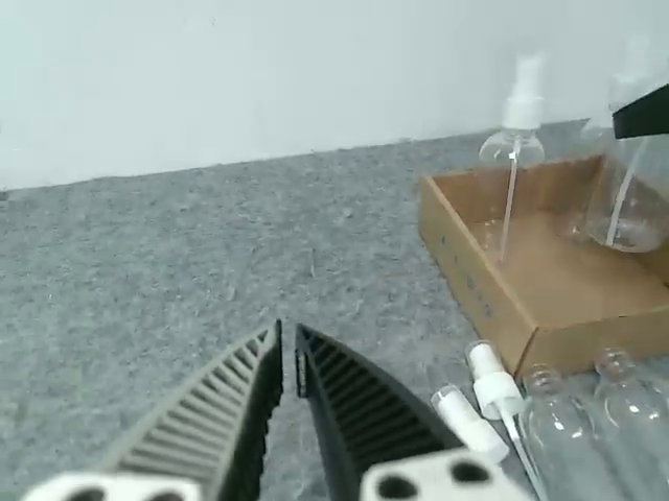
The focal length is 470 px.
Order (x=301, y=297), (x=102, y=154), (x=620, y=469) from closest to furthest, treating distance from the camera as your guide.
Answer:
(x=620, y=469) < (x=301, y=297) < (x=102, y=154)

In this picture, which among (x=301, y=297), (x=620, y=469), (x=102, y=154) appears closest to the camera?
(x=620, y=469)

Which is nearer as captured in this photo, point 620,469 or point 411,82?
point 620,469

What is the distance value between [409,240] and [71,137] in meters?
0.318

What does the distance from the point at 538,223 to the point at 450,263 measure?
0.114 meters

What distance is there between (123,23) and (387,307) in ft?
1.023

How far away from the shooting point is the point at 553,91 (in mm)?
520

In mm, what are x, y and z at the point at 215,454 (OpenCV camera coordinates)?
(-20, 34, 80)

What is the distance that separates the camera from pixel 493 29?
1.515 feet

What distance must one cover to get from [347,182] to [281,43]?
0.449ft

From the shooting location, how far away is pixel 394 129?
50.2 cm

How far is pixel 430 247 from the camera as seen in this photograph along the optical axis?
369mm

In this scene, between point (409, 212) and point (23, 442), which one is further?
point (409, 212)

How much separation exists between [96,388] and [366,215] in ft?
0.790

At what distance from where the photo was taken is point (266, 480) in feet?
0.787

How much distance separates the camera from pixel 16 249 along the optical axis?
379 millimetres

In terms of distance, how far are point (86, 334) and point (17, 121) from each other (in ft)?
0.737

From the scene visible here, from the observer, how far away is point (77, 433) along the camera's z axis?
0.260 m

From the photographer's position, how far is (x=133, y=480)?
7.3 centimetres

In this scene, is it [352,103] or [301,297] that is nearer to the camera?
[301,297]

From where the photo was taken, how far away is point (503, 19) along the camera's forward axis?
0.458 m

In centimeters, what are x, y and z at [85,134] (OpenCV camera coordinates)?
(-22.5, -10.8, 43.1)

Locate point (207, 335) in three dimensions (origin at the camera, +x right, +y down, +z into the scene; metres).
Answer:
(-0.083, 0.055, 0.311)
